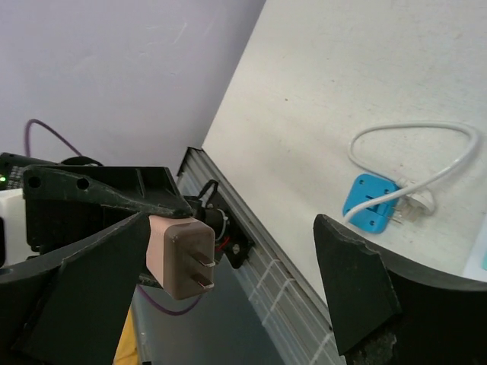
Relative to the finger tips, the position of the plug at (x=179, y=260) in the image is lower.
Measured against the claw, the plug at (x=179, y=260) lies left.
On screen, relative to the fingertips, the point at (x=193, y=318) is lower.
